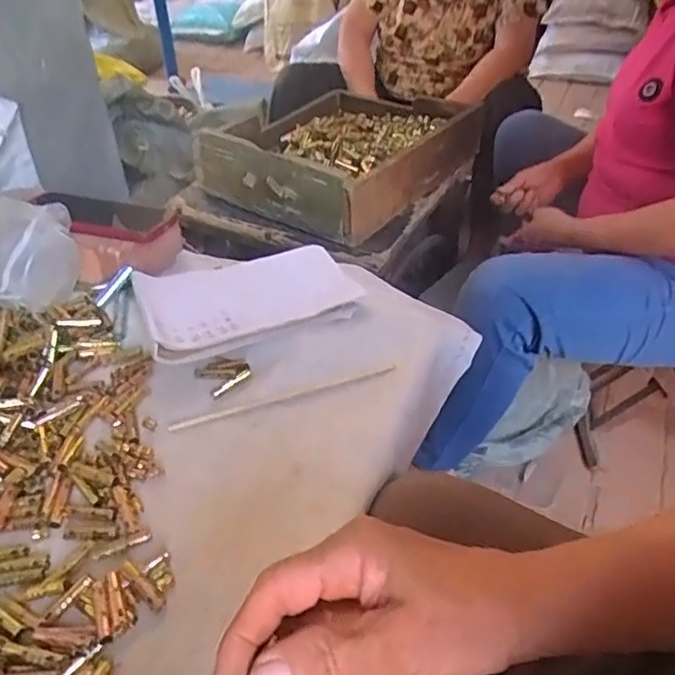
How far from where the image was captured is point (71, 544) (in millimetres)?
425

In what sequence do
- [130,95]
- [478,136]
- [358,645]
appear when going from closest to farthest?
[358,645]
[478,136]
[130,95]

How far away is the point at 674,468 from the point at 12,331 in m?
1.084

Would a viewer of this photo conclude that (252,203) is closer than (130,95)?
Yes

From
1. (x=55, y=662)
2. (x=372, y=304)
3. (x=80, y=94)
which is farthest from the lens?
(x=80, y=94)

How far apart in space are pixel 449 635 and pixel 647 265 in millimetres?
730

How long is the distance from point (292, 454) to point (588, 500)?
2.605 ft

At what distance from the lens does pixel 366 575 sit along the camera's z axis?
256 mm

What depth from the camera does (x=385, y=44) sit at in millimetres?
1427

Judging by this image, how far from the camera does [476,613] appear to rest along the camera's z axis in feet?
0.811

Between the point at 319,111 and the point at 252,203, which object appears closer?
the point at 252,203

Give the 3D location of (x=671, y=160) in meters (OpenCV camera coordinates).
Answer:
(0.438, -0.232, 0.798)

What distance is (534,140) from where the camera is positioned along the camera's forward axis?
3.898 feet

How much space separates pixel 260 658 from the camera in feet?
0.813

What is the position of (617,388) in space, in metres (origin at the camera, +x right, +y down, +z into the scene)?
(0.554, 0.102, 1.206)

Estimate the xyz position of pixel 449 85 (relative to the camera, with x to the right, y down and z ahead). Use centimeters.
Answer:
(26.1, -58.7, 142.0)

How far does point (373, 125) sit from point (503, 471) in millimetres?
736

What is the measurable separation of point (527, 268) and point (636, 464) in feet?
1.841

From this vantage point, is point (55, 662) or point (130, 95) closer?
point (55, 662)

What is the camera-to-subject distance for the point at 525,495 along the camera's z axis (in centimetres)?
107.2

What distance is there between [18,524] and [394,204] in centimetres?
74.0

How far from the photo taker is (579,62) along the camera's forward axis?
252.1 centimetres

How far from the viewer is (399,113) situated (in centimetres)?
125.0
